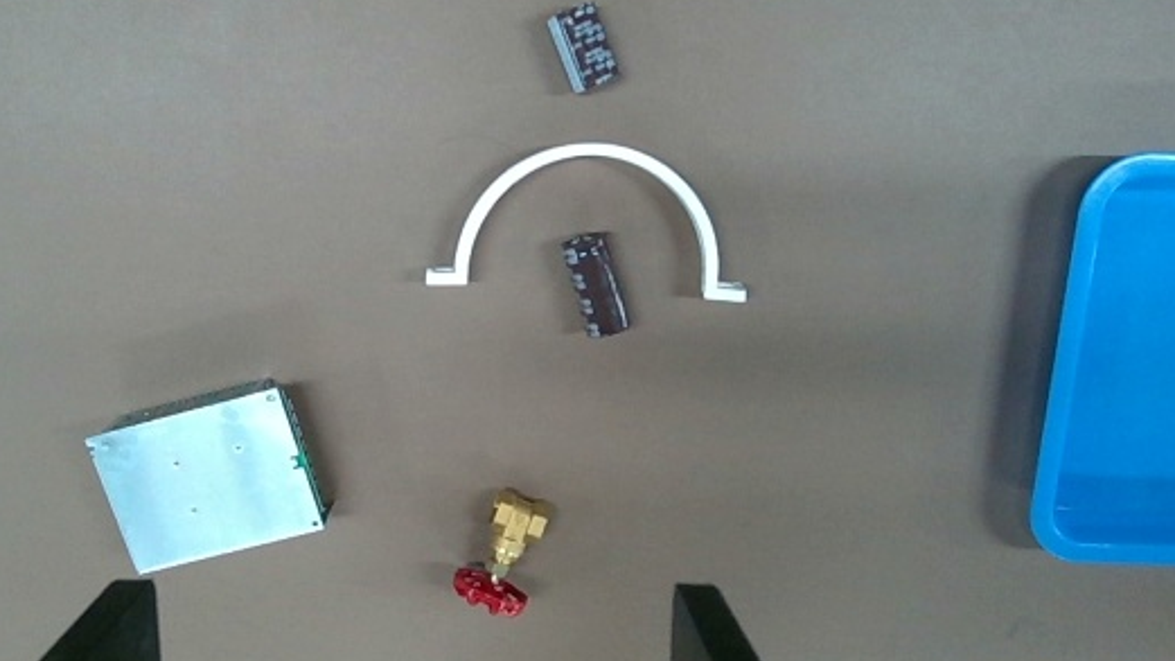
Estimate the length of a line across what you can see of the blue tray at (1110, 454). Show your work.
True span ≈ 25.6 cm
Opposite edges: (1107, 168), (1107, 560)
Span in the image = 560 - 168 = 392 px
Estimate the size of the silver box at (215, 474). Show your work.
True span ≈ 13.1 cm
Opposite edges: (110, 502), (304, 451)
Span in the image = √((304 - 110)² + (502 - 451)²) = 201 px
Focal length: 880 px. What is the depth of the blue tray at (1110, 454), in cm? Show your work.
Distance = focal length × true span / span in the image = 880 × 25.6 / 392 = 57.5 cm
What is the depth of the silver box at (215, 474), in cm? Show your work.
Distance = focal length × true span / span in the image = 880 × 13.1 / 201 = 57.4 cm
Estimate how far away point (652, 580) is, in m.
0.605
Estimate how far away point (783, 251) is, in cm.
55.7
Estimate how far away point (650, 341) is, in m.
0.571
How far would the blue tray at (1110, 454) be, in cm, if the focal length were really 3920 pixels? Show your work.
Distance = focal length × true span / span in the image = 3920 × 25.6 / 392 = 256.0 cm
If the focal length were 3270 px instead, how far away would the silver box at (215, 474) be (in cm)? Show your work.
Distance = focal length × true span / span in the image = 3270 × 13.1 / 201 = 213.1 cm
